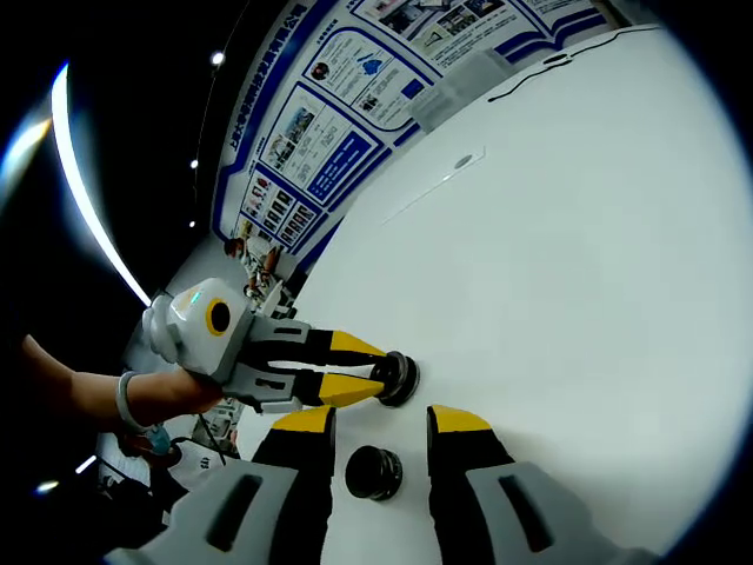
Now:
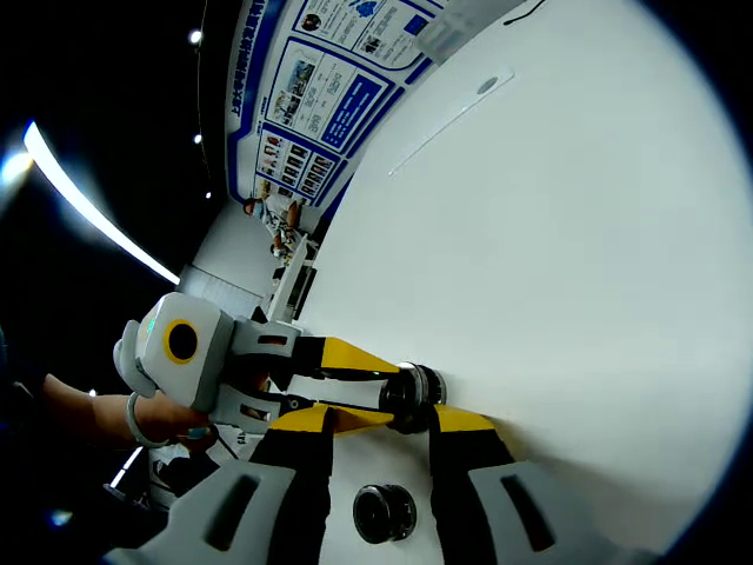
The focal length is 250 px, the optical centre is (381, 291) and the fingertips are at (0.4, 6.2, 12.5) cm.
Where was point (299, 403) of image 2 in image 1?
[312, 375]
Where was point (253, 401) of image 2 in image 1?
[268, 376]
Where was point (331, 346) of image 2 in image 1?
[338, 336]
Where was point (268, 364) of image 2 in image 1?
[283, 349]
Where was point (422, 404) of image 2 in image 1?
[403, 382]
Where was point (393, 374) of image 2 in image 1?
[382, 358]
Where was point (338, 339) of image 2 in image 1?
[342, 332]
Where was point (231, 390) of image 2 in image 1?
[246, 368]
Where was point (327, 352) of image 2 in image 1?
[335, 340]
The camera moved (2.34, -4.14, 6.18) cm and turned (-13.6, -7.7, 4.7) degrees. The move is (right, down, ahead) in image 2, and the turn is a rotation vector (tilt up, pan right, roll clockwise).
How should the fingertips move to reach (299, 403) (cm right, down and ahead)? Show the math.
In image 1: (312, 375)
Lens distortion: noticeable, but triangulation still works here
Corrected for the turn = (312, 375) rotated by (13.6, 7.7, -4.7) degrees = (354, 315)
Disparity in y = 315 − 403 = -88 px
Pixels from centre = 315 − 291 = 24 px
Depth = (focal length × move down − pixels from centre × move ahead) ÷ disparity = (250 × (-4.14) − 24 × 6.18) ÷ (-88) = (-1035 − 148.32) ÷ (-88) = -1183.32 ÷ (-88) = 13.4 cm
Right of the camera ≈ -5.0 cm
Down from the camera ≈ 6.7 cm
Offset = (right, down, depth) − fingertips = (-5.0, 6.7, 13.4) − (0.4, 6.2, 12.5) = (-5.4, 0.5, 0.9) cm
Is that point where the fingertips would close? no
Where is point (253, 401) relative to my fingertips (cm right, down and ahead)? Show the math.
In image 1: (268, 376)
Lens distortion: too large to triangulate
Estimated depth ≈ 13.1 cm
Right of the camera ≈ -8.0 cm
Down from the camera ≈ 6.9 cm
Offset = (right, down, depth) − fingertips = (-8.0, 6.9, 13.1) − (0.4, 6.2, 12.5) = (-8.4, 0.7, 0.6) cm
Is that point where the fingertips would close? no
